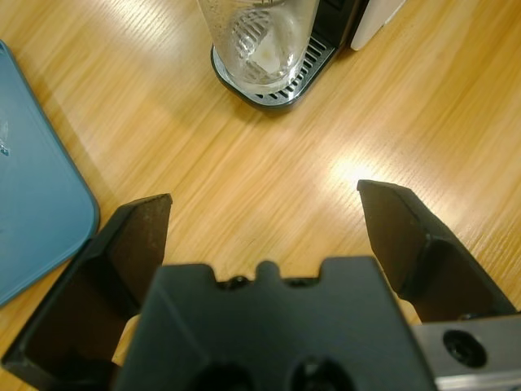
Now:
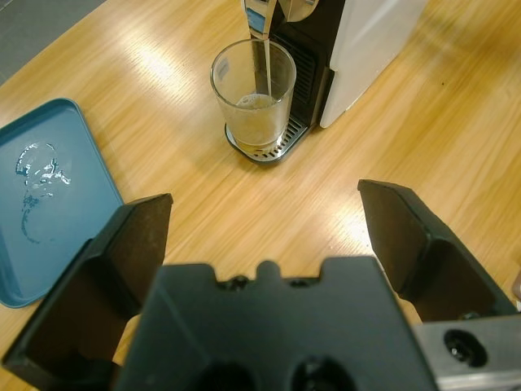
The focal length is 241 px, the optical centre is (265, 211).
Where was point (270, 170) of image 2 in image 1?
[281, 119]
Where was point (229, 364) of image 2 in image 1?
on the gripper
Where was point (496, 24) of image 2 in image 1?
out of view
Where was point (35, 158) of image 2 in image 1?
out of view
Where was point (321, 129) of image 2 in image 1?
[352, 52]
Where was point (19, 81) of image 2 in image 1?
out of view
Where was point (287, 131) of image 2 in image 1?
[306, 57]
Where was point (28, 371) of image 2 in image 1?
on the gripper
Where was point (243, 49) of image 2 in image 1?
out of view
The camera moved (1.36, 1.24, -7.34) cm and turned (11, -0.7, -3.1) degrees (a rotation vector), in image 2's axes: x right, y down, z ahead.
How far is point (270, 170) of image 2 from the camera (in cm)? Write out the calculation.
In image 1: (281, 119)
Lens distortion: small
Corrected for the turn = (281, 119) rotated by (-11, 0.7, 3.1) degrees = (287, 170)
Parallax in x = 287 - 270 = 17 px
Pixels from centre = 287 - 265 = 22 px
Depth = (focal length * move right - pixels from centre * move ahead) / parallax = (241 * 1.36 - 22 * (-7.34)) / 17 = (327.76 - (-161.48)) / 17 = 489.24 / 17 = 28.8 cm
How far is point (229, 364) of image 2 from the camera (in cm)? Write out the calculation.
In image 1: it moves with the camera, so can't triangulate
Depth ~ 4.1 cm
